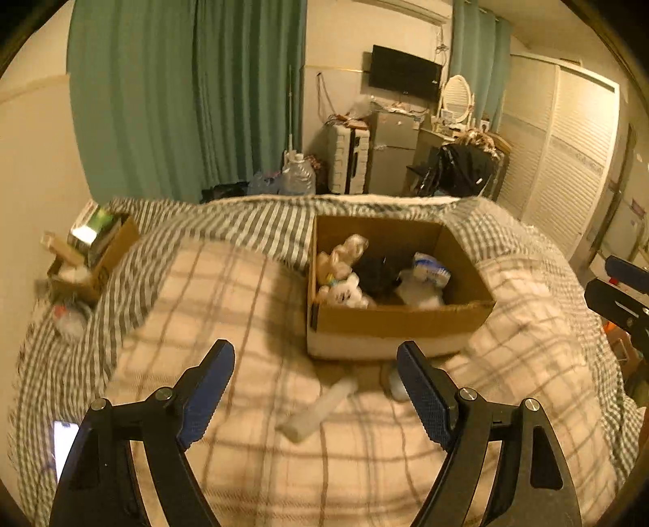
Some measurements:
depth from camera for the surface at (343, 177)
[A] 4.05 m
[B] 1.91 m
Answer:
B
What distance separates the surface at (400, 301) from the surface at (184, 122)?
[A] 4.93 m
[B] 1.94 m
[C] 3.09 m
[D] 1.22 m
Answer:
B
Along the camera's optical axis, how much farther is the surface at (457, 136) than the surface at (184, 122)?
[A] 0.37 m
[B] 0.66 m
Answer:
A
Looking at this photo, is the surface at (242, 226) or the surface at (446, 340) farther from where the picture was taken?
[A] the surface at (242, 226)
[B] the surface at (446, 340)
Answer:
A
what is distance of the surface at (468, 185) to the camera
[A] 0.77 m
[B] 1.22 m
Answer:
B
How much distance separates the camera from the surface at (400, 301)?
[A] 0.15 m
[B] 0.23 m
[C] 0.36 m
Answer:
C
how far away is the surface at (242, 226) from the surface at (457, 136)
[A] 1.19 m
[B] 2.35 m
Answer:
B
